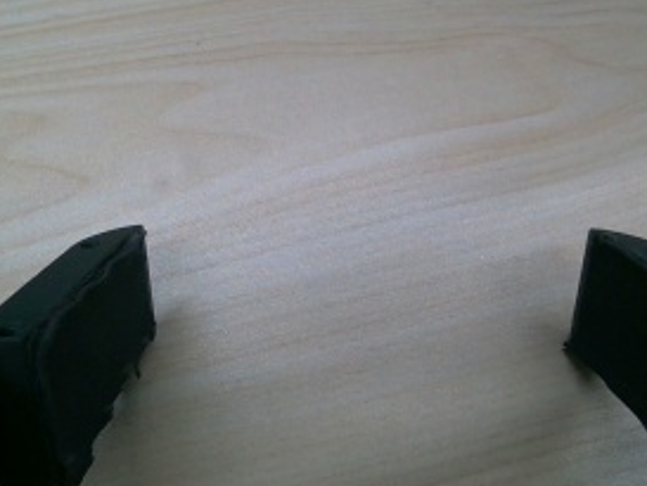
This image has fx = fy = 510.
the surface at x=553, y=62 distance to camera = 133 millimetres
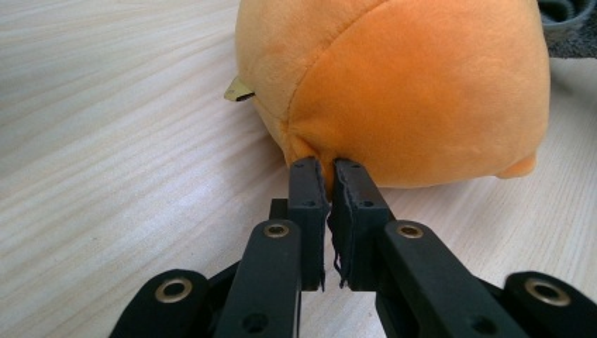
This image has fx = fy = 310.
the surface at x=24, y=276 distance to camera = 102 millimetres
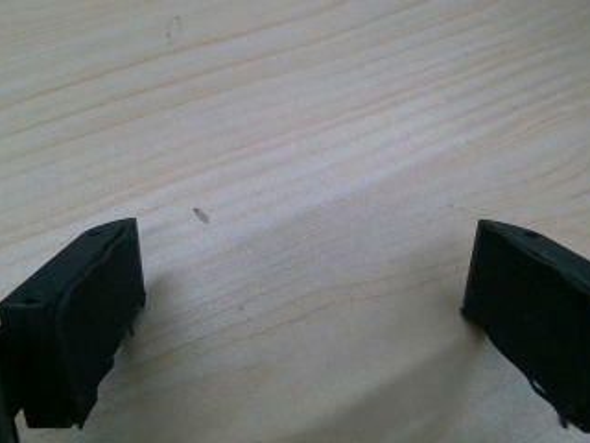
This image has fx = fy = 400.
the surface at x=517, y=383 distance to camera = 96 millimetres
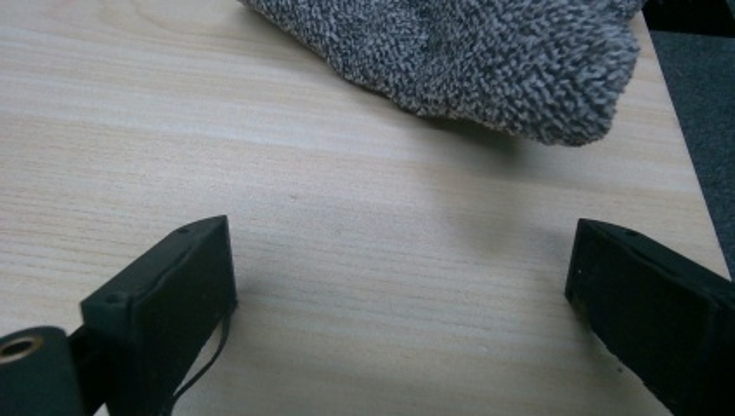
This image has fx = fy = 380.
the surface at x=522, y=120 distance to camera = 91 millimetres
